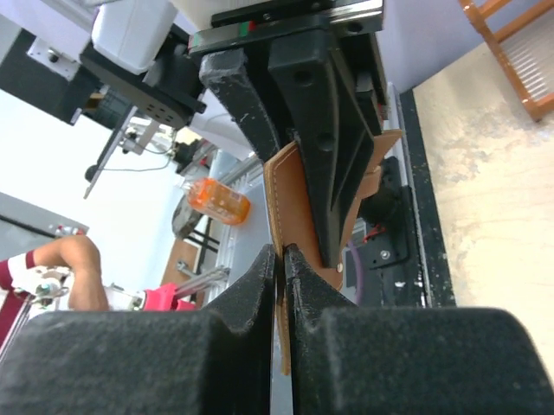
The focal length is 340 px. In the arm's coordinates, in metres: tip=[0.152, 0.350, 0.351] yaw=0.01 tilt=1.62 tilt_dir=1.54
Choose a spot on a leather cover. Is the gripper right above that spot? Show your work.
Leather cover: at (291, 224)
Spot straight below the gripper: (549, 391)
Gap right in the picture ≈ 0.009 m (measured in the arm's xy plane; from this camera angle, the point appears left of the landing spot)
Gap up in the picture ≈ 0.008 m
Picture right, in the arm's axes = (cos(yaw), sin(yaw)) = (cos(0.01), sin(0.01)) = (1.000, 0.010)
Picture up, in the arm's axes = (-sin(yaw), cos(yaw)) = (-0.010, 1.000)
Move = gap right × picture right + gap up × picture up = 0.009 × (1.000, 0.010) + 0.008 × (-0.010, 1.000) = (0.009, 0.008) m
New position = tip + move = (0.152, 0.350) + (0.009, 0.008) = (0.161, 0.358) m
Length of the move = √(0.009² + 0.008²) = 0.012 m
Lined up (within 0.02 m)? 0.012 < 0.02, so yes
